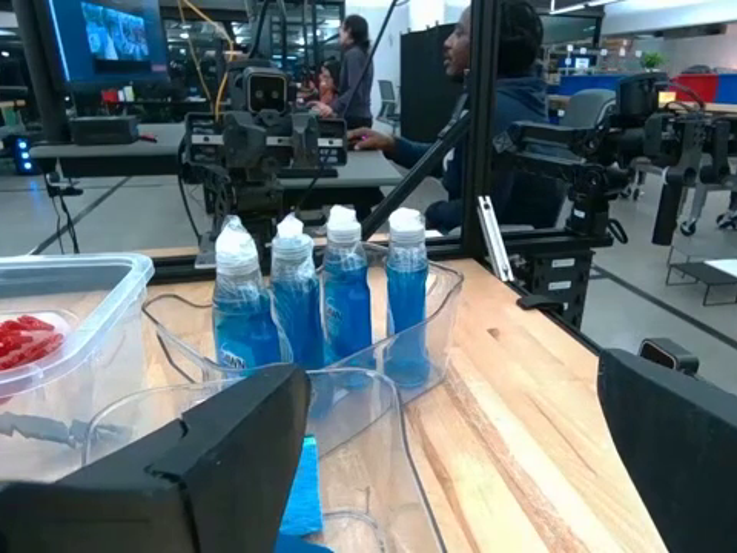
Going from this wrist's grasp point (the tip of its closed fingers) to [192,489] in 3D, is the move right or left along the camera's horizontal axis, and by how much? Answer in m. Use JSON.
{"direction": "left", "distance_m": 0.039}

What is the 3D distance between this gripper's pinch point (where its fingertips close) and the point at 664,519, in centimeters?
4.8

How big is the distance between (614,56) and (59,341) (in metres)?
5.782

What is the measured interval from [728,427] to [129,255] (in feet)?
1.340

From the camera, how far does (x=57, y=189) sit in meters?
1.139

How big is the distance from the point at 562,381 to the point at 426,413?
148 millimetres

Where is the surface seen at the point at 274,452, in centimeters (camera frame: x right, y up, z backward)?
(-1.6, -3.0, -8.6)

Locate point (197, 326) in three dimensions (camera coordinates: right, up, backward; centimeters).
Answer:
(-20.6, -6.1, -61.7)

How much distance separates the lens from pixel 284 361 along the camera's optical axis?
0.403 metres

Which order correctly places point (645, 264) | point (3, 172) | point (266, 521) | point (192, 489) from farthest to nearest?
1. point (3, 172)
2. point (645, 264)
3. point (266, 521)
4. point (192, 489)

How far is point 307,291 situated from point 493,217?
47.3 cm

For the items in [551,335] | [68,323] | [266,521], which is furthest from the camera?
[551,335]

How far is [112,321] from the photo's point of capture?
0.974 feet

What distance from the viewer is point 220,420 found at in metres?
0.075

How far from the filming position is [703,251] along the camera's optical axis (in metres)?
3.047

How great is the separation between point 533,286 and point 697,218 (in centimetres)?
356.7

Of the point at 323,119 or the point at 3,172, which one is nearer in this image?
the point at 323,119

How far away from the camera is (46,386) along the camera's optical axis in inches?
9.60

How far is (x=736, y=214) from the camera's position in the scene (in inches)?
137.02

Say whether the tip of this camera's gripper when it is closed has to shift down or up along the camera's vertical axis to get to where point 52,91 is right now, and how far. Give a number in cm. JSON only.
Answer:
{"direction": "up", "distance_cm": 38.4}

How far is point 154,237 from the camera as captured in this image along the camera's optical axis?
3200 mm

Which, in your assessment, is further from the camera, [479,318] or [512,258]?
[512,258]

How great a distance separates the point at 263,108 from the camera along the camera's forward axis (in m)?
0.589

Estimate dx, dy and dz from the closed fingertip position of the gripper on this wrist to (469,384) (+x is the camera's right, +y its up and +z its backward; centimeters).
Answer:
(8.1, -8.6, -37.1)

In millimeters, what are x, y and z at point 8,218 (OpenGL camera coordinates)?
(-2762, 442, -3997)

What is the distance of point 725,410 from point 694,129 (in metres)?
0.642

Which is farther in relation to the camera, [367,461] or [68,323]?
[367,461]
